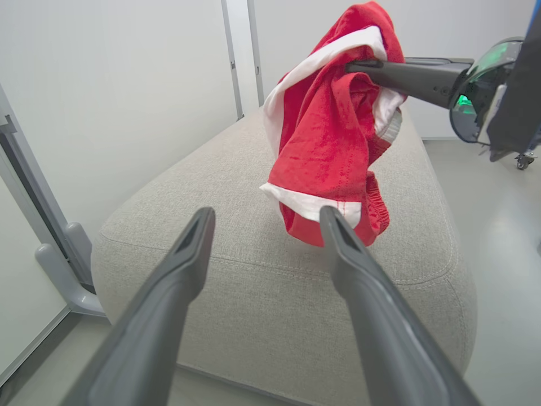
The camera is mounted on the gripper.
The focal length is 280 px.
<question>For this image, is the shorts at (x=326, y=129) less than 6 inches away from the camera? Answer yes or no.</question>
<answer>no</answer>
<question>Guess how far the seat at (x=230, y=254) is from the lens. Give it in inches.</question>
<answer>14</answer>
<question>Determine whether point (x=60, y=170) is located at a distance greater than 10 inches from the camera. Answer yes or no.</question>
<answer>yes</answer>
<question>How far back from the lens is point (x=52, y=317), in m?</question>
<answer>0.61</answer>
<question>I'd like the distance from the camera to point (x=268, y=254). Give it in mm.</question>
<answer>331</answer>
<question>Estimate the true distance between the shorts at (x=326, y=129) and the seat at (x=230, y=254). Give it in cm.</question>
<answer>20</answer>
